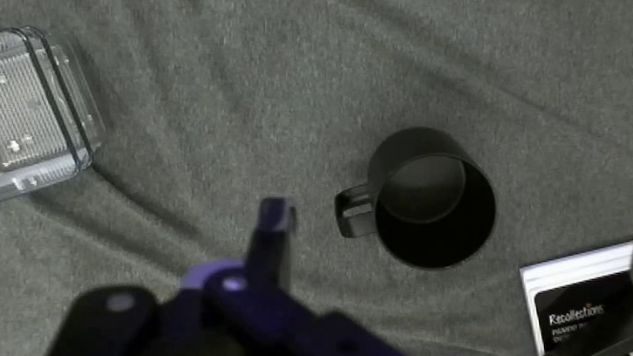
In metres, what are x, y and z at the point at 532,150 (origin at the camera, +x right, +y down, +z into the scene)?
(0.176, -0.022, 0.511)

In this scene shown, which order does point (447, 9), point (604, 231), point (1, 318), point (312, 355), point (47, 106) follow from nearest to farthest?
point (312, 355)
point (47, 106)
point (447, 9)
point (604, 231)
point (1, 318)

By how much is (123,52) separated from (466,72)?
26.7 centimetres

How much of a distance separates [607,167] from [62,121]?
41.6 centimetres

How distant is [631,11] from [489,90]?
12.3 cm

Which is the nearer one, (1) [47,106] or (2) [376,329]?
(1) [47,106]

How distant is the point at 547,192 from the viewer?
0.521 m

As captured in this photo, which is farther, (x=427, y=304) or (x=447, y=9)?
(x=427, y=304)

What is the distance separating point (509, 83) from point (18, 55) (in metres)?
0.352

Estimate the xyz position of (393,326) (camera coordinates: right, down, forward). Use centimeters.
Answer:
(6.8, 13.0, 56.2)

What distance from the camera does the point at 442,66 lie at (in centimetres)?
49.4

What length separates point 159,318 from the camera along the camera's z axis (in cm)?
11.0

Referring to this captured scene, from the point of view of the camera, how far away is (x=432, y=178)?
502mm

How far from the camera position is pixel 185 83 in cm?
50.8

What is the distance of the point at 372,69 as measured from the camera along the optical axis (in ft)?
1.633

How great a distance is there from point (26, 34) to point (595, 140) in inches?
16.76

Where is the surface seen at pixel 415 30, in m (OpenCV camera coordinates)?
(0.077, -0.114, 0.487)

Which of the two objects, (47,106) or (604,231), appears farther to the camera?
(604,231)

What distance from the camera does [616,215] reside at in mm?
524

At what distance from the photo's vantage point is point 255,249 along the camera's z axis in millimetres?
130

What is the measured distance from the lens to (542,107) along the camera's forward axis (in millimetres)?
500

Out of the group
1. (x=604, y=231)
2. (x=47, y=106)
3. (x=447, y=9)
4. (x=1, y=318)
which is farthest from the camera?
(x=1, y=318)
